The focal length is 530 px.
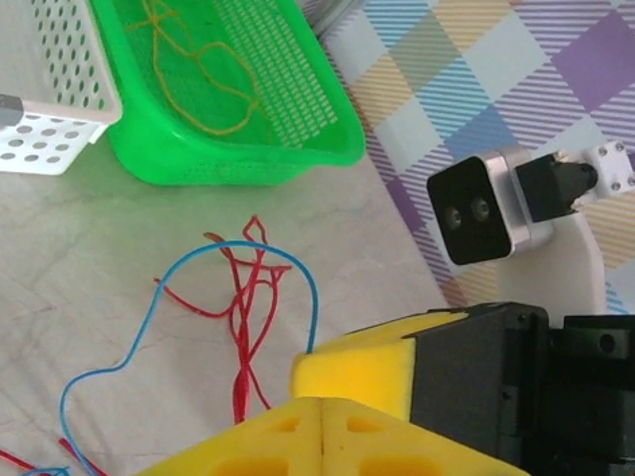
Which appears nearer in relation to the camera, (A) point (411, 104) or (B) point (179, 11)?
(B) point (179, 11)

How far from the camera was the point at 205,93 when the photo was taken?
21.77 inches

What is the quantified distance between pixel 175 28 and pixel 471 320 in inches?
20.70

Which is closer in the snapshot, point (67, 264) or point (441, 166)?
point (67, 264)

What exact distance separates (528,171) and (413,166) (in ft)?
2.01

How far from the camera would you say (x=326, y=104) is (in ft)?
1.82

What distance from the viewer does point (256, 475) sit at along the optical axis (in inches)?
2.84

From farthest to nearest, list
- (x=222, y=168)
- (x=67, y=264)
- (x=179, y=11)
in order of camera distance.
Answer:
(x=179, y=11) → (x=222, y=168) → (x=67, y=264)

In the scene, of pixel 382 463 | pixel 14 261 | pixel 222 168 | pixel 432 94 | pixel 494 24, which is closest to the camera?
pixel 382 463

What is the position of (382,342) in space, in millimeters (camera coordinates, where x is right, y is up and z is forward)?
(20, -32, 164)

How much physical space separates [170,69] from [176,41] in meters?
0.05

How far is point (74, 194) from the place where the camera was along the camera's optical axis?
389mm

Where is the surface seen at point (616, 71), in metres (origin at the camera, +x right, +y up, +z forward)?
(0.357, 0.198, 0.620)

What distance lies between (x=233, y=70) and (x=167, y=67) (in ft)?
0.31

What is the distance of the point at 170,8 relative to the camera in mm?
587

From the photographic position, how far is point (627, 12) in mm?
609

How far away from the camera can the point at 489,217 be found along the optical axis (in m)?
0.20

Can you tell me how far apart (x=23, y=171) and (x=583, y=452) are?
0.37 m

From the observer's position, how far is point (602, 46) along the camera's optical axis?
0.63 m

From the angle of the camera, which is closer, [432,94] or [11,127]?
[11,127]

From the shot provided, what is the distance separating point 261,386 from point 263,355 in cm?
2.7

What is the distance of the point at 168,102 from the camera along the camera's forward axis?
1.657 feet

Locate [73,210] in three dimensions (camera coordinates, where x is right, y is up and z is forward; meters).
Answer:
(-0.177, 0.020, 0.381)
